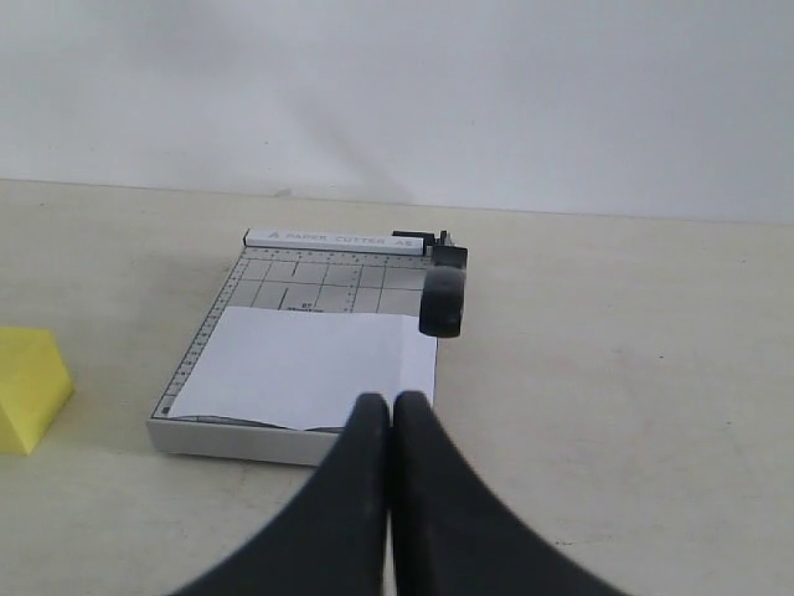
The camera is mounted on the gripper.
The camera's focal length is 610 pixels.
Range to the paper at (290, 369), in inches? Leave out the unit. 17.2
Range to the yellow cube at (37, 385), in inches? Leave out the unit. 16.8
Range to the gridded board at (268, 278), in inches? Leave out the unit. 20.8
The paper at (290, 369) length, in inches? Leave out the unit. 6.7
